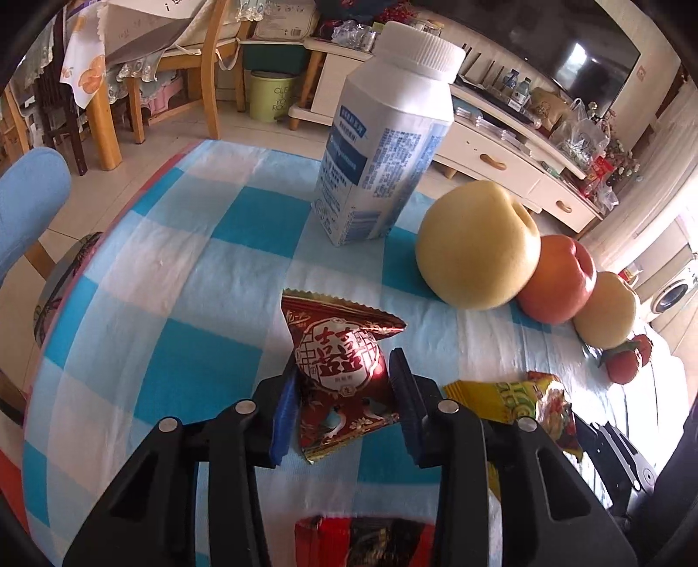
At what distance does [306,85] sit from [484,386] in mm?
1204

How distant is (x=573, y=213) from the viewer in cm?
110.0

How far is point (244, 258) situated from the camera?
148mm

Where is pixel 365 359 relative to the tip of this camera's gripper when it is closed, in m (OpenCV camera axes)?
(0.006, -0.009, -0.034)

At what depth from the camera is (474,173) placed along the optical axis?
1081mm

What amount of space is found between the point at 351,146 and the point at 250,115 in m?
1.315

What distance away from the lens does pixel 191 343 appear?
115mm

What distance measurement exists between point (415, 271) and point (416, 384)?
10.2 cm

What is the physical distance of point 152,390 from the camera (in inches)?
3.78

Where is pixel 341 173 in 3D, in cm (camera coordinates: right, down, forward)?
(-0.5, -6.1, 13.4)

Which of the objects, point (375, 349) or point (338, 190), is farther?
point (338, 190)

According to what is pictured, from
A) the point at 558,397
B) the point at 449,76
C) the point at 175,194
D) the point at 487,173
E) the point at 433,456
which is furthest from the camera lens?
the point at 487,173

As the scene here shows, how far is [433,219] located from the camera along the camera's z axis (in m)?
0.144

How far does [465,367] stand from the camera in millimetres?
150

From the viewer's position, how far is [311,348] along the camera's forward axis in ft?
0.322

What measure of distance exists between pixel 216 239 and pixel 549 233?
164.5cm

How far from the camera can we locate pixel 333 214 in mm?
158

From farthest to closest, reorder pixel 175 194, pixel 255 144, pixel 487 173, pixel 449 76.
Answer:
pixel 487 173, pixel 255 144, pixel 175 194, pixel 449 76

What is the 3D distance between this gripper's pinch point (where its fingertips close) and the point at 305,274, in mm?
55

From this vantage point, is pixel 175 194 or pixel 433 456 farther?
pixel 175 194

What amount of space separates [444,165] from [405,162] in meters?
1.229

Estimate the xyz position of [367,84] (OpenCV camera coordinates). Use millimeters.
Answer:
(7, -92, 95)

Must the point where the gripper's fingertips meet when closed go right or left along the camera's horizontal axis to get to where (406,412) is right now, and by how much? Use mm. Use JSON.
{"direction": "right", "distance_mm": 19}

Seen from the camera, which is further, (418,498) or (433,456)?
(418,498)

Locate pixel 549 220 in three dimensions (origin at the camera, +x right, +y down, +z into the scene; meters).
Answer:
(1.237, -0.424, 1.295)

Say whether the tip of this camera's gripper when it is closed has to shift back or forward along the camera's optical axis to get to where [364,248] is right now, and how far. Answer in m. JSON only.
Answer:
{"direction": "forward", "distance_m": 0.046}

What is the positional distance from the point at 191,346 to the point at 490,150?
1275 millimetres
